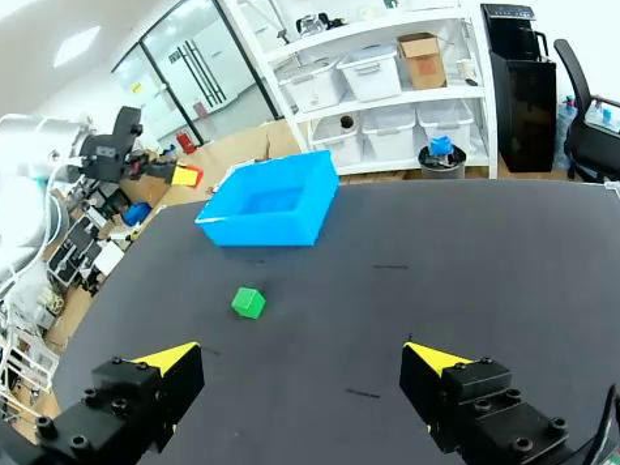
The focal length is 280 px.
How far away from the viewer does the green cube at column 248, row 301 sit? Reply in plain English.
The range from the camera to the green cube at column 248, row 301 is 34.9cm.
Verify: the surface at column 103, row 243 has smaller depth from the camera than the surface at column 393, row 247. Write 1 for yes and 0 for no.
0
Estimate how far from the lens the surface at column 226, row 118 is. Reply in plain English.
Along the camera's viewing axis, the surface at column 226, row 118 is 371.9cm out.
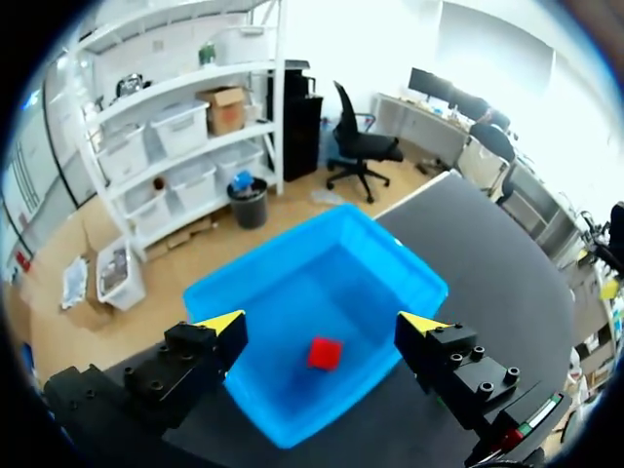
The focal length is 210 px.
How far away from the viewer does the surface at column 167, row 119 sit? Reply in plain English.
The range from the camera to the surface at column 167, row 119 is 62.1cm.
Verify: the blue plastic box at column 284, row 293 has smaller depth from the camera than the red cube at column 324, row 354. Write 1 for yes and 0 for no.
0
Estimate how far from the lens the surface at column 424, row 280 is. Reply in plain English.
Along the camera's viewing axis, the surface at column 424, row 280 is 21.0cm out.
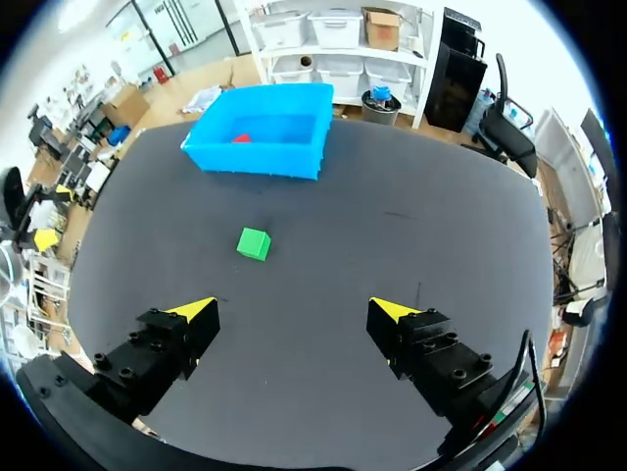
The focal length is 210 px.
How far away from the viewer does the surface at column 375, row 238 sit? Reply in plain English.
The range from the camera to the surface at column 375, row 238 is 24.9cm.
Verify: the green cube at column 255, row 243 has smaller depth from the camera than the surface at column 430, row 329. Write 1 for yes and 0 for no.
0
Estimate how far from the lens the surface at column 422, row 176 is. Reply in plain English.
Along the camera's viewing axis, the surface at column 422, row 176 is 27.4cm out.
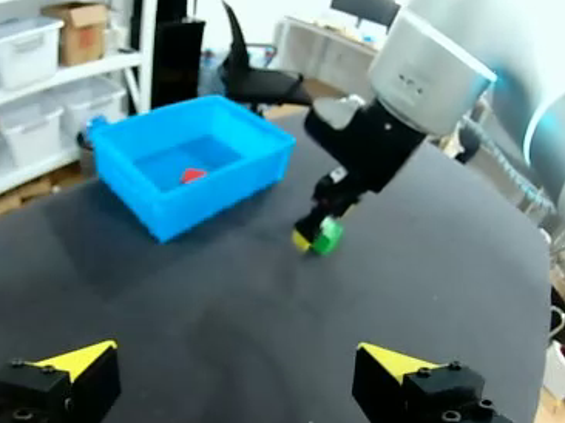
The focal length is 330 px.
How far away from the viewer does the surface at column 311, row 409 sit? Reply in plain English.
The range from the camera to the surface at column 311, row 409 is 24.9cm.
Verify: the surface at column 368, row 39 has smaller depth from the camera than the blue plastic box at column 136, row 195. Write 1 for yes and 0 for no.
0
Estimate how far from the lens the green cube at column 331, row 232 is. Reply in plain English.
Along the camera's viewing axis, the green cube at column 331, row 232 is 39.2cm out.
